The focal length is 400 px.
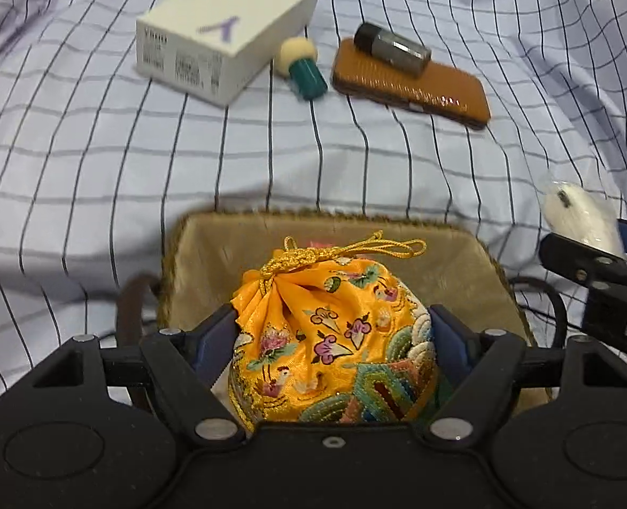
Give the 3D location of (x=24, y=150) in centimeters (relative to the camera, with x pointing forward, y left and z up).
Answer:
(24.1, 22.5, 7.3)

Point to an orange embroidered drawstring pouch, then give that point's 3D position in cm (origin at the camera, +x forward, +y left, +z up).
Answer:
(332,345), at (12.7, -0.6, -3.0)

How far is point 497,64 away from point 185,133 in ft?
1.262

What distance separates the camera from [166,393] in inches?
2.82

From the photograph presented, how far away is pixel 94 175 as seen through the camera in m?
0.246

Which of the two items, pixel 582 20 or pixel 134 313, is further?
pixel 582 20

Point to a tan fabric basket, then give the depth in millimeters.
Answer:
(204, 260), 250 millimeters

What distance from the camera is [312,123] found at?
30.3cm

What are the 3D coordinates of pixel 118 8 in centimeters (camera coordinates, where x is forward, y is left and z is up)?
(33.5, 21.9, 26.1)

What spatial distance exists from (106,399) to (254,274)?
93 millimetres

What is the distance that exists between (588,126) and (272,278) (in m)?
0.443

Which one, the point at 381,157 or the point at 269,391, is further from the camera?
the point at 381,157

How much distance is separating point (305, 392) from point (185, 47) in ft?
0.845

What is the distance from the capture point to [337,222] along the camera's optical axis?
272mm

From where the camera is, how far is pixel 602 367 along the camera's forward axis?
7.2 cm

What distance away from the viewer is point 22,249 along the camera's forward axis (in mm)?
218

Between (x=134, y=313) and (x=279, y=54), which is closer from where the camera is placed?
(x=134, y=313)

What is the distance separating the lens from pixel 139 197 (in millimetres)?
243

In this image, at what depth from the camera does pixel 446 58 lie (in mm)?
406
